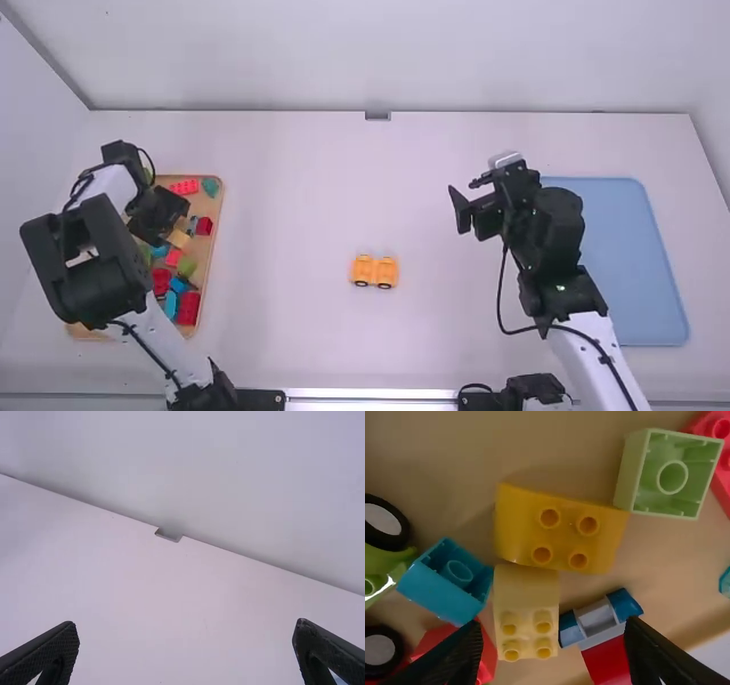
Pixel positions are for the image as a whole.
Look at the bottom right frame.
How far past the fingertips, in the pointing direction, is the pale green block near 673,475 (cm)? About 2.8 centimetres.
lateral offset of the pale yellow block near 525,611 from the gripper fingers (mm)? Looks like 13 millimetres to the left.
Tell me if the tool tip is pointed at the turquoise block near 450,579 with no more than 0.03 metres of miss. no
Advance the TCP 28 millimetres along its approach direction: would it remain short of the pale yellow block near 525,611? no
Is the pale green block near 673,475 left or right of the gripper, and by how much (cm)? Looks like 5.0 centimetres to the right.
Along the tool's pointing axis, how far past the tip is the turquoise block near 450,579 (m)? Looks like 0.010 metres.
